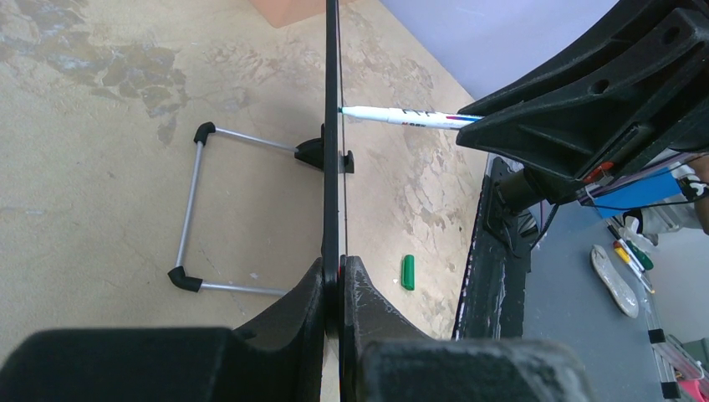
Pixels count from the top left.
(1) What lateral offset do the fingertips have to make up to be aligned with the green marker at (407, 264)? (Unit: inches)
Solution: right: 2.5 in
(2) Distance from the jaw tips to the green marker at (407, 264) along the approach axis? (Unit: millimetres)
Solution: 151 mm
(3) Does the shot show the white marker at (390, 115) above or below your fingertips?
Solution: above
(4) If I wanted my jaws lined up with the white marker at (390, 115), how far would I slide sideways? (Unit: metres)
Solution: right: 0.027 m
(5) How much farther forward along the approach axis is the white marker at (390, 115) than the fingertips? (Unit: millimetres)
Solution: 111 mm
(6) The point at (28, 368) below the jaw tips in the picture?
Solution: yes
